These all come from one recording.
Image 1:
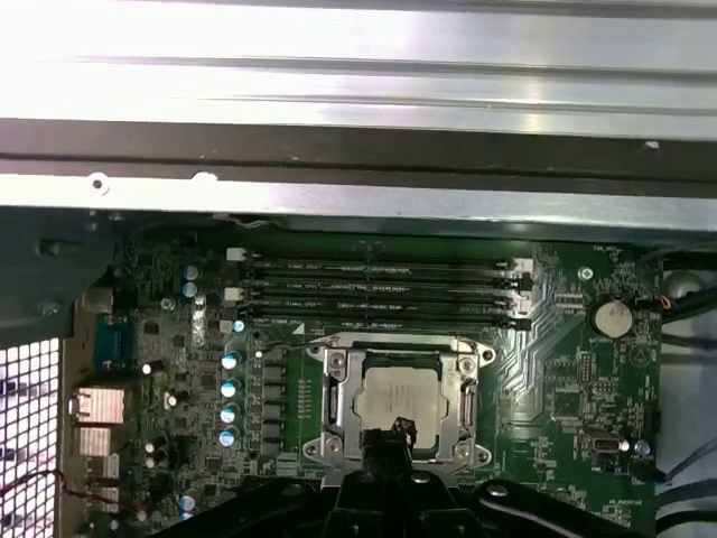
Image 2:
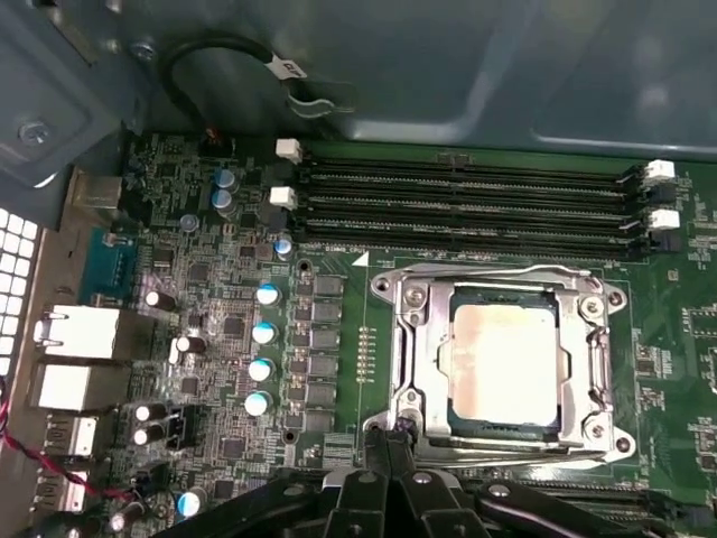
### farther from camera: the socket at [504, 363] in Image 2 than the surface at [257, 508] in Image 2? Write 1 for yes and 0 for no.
1

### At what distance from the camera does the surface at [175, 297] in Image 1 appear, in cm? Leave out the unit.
24.5

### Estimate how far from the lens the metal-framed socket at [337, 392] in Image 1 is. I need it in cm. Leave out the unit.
23.8

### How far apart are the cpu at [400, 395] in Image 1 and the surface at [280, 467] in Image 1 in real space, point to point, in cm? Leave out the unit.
7.9

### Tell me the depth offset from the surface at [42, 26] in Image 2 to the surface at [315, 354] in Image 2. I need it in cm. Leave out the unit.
6.4

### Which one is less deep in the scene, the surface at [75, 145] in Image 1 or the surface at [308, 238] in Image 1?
surface at [75, 145] in Image 1

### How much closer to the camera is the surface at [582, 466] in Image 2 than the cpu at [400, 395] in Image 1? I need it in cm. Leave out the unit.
7.1

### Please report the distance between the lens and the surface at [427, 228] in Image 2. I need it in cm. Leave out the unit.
18.5

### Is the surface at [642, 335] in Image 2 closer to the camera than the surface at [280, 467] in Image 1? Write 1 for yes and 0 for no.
1

